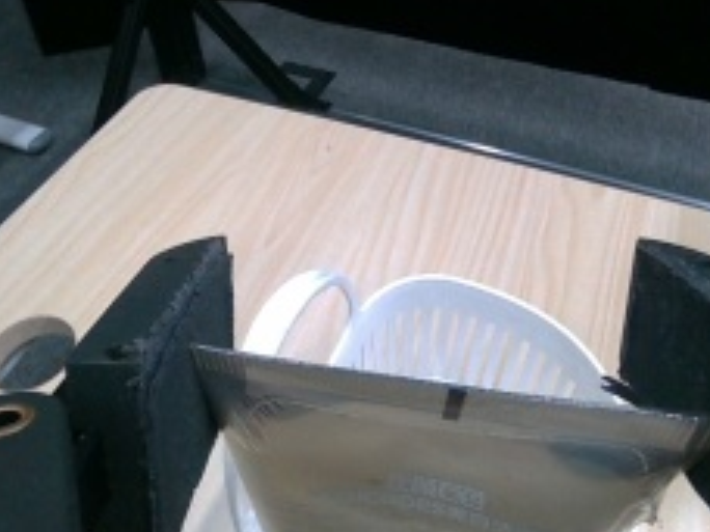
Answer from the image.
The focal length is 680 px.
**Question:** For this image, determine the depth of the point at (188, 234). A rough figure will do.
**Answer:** The point at (188, 234) sits about 0.44 metres away.

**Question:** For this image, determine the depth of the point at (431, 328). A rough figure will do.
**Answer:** The point at (431, 328) sits about 0.30 metres away.

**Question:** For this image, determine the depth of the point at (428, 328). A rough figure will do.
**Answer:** The point at (428, 328) sits about 0.30 metres away.

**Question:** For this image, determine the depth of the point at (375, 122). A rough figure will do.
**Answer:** The point at (375, 122) sits about 1.50 metres away.

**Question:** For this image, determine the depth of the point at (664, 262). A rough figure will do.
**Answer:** The point at (664, 262) sits about 0.09 metres away.

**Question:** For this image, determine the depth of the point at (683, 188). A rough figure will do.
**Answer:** The point at (683, 188) sits about 1.34 metres away.

